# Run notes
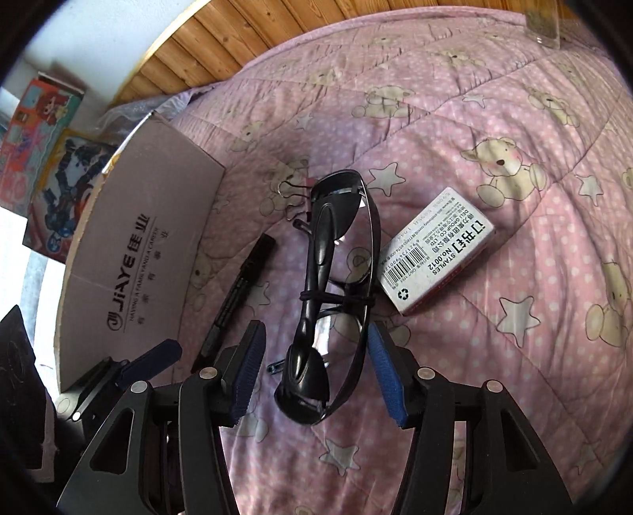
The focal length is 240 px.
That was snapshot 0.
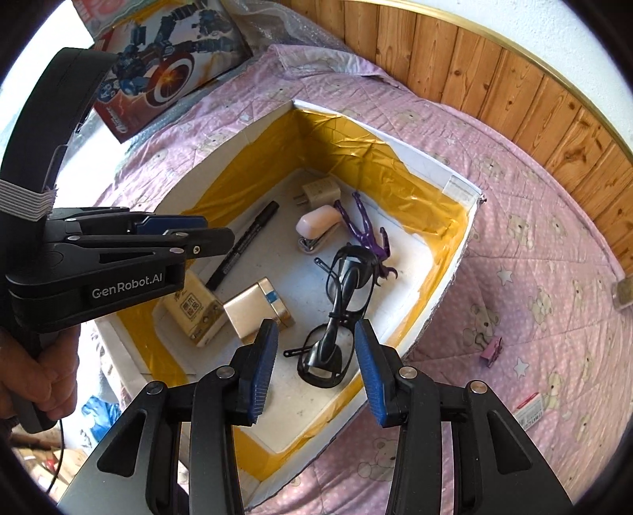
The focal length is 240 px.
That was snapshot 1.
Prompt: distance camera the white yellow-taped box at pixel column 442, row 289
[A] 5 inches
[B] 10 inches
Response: A

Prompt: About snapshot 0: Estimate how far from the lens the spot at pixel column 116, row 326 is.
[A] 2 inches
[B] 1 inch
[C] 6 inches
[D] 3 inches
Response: C

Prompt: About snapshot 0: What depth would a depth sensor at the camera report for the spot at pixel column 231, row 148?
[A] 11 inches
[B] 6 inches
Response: A

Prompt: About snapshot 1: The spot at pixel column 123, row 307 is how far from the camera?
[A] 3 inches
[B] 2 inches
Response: A

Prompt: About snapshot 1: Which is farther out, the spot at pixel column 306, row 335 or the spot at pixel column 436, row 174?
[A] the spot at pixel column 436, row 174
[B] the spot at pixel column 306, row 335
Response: B

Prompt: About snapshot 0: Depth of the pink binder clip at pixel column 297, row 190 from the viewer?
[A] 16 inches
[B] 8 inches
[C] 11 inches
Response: B

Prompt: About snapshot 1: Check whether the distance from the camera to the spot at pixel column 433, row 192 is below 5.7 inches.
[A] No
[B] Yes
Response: A

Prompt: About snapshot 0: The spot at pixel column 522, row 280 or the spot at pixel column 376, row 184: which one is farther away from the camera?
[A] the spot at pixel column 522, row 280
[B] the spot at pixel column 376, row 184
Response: B

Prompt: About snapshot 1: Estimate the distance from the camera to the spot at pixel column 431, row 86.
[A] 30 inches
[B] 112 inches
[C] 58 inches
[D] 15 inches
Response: D

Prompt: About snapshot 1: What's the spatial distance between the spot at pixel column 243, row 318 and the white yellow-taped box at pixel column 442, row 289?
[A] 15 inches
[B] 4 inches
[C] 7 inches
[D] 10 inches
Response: C

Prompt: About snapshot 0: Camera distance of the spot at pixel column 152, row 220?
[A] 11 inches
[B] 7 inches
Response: B

